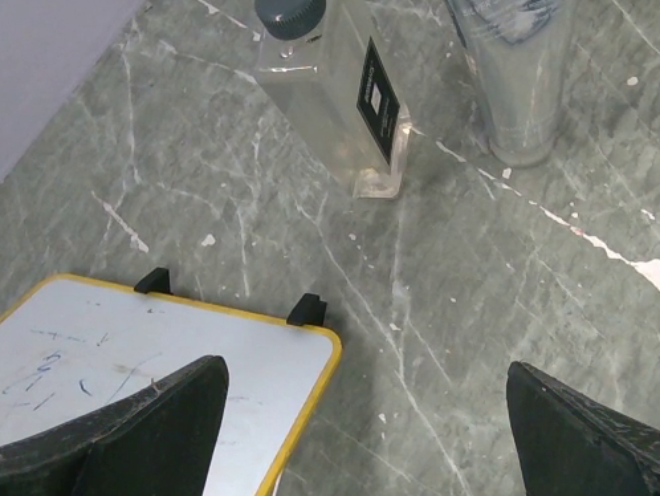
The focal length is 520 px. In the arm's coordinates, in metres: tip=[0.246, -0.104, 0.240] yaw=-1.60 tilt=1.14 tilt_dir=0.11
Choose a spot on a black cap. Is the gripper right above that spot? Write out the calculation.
Black cap: pixel (289, 11)
Where the gripper would land: (471, 413)
Gap right in the image ≈ -0.061 m
Gap up in the image ≈ 0.189 m
Image right, in the arm's axes = (cos(yaw), sin(yaw)) = (cos(-1.60), sin(-1.60)) = (-0.029, -1.000)
Image up, in the arm's axes = (-sin(yaw), cos(yaw)) = (1.000, -0.029)
Move = gap right * image right + gap up * image up = -0.061 * (-0.029, -1.000) + 0.189 * (1.000, -0.029) = (0.191, 0.056) m
Goal = tip + move = (0.246, -0.104) + (0.191, 0.056) = (0.437, -0.048) m
Length of the move = sqrt(0.191^2 + 0.056^2) = 0.199 m
Lined up (within 0.02 m)? 0.199 >= 0.02, so no
